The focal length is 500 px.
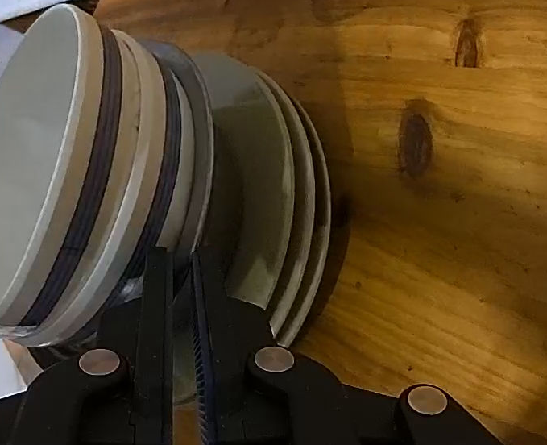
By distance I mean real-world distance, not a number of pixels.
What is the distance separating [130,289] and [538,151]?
12.4cm

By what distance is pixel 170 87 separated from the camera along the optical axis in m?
0.138

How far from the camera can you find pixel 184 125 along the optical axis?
135 millimetres

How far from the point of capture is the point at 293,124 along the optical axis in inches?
6.46

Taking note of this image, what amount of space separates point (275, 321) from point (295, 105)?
0.251ft

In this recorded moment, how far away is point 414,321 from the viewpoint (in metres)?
0.150

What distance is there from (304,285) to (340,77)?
0.277 feet

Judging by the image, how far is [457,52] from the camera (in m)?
0.156

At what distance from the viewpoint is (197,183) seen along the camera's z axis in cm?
13.5

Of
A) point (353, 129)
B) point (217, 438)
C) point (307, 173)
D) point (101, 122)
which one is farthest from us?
point (353, 129)

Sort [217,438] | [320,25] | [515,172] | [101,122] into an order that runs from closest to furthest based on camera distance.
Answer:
[217,438] < [101,122] < [515,172] < [320,25]

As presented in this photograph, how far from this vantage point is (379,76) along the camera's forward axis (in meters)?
0.177

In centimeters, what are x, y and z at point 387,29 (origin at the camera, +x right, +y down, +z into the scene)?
(4.6, -7.2, 17.8)

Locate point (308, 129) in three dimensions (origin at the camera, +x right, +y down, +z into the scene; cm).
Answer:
(1.2, -3.2, 17.2)

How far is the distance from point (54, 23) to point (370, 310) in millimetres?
142

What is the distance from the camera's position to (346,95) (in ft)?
0.612

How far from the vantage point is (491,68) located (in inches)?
5.80

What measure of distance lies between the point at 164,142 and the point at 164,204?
0.017m

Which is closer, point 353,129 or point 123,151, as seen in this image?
point 123,151

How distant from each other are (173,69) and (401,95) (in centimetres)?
8.1

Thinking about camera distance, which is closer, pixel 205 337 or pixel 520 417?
pixel 205 337

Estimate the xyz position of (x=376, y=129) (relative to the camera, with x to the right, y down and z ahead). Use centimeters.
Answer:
(3.8, -3.2, 17.4)

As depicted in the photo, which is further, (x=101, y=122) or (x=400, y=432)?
(x=101, y=122)
